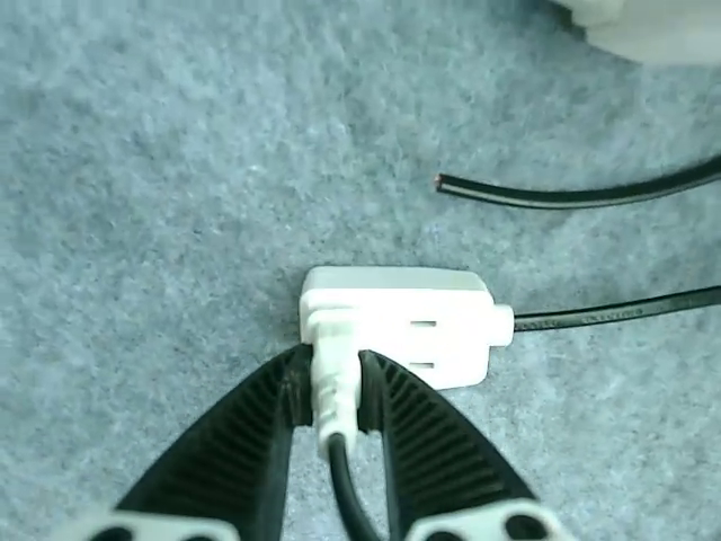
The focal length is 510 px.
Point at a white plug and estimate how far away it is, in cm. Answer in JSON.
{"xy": [434, 320], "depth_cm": 13.3}
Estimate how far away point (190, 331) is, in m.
0.151
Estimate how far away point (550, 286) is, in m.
0.152
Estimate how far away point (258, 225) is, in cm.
14.0
